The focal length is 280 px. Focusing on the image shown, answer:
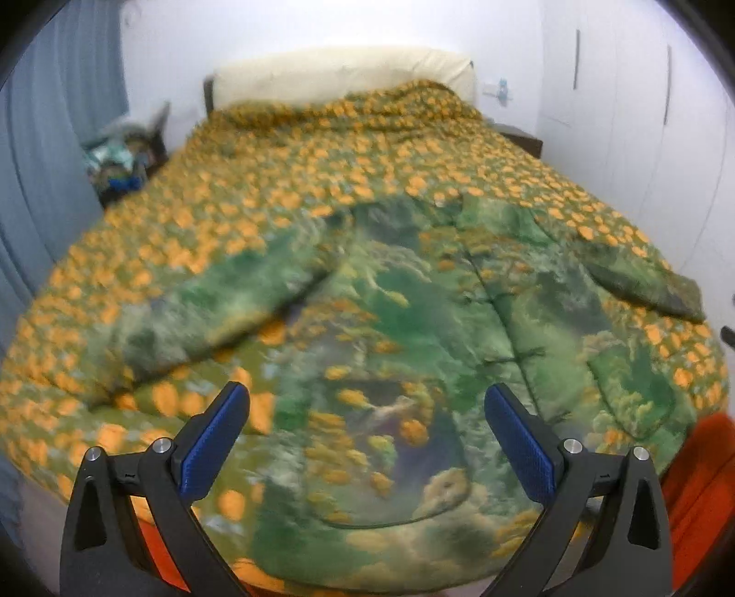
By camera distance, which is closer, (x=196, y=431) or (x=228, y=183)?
(x=196, y=431)

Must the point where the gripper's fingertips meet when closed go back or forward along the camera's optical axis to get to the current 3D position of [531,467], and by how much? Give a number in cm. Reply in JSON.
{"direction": "back", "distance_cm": 6.6}

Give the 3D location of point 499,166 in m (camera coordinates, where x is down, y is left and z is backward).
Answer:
(-0.469, -0.454, -0.804)

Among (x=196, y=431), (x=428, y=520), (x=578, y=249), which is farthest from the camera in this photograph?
(x=578, y=249)

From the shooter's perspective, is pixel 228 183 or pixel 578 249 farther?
pixel 228 183

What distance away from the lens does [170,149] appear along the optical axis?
1.499 metres

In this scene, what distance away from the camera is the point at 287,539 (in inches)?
6.30

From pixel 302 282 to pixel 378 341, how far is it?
12.1 centimetres

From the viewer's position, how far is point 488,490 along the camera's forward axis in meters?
0.189

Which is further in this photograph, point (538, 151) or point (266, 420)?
point (538, 151)

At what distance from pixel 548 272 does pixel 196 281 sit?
0.545 metres

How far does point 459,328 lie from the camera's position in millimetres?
329

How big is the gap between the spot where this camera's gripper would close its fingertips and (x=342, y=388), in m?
0.144

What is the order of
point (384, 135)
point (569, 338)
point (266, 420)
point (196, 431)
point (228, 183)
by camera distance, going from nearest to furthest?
1. point (196, 431)
2. point (266, 420)
3. point (569, 338)
4. point (228, 183)
5. point (384, 135)

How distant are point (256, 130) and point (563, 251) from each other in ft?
4.568

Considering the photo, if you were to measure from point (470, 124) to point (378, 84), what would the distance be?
571 millimetres

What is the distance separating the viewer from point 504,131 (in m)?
1.420

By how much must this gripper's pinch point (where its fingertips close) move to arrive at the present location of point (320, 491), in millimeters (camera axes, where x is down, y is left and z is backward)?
(115, 36, -60)

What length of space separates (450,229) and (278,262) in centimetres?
30.3

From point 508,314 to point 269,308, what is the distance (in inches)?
12.06

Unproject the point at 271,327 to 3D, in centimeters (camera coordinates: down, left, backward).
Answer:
(2.8, 12.0, -34.5)

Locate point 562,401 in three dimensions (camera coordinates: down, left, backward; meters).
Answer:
(0.108, -0.221, -0.250)

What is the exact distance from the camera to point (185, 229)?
1.806ft

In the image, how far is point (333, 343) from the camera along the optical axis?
1.001 feet

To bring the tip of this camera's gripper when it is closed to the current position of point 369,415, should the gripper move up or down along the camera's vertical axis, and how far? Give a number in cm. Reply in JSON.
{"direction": "down", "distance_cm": 6.7}

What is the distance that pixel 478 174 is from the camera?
2.416 feet

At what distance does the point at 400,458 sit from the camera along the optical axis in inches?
8.53
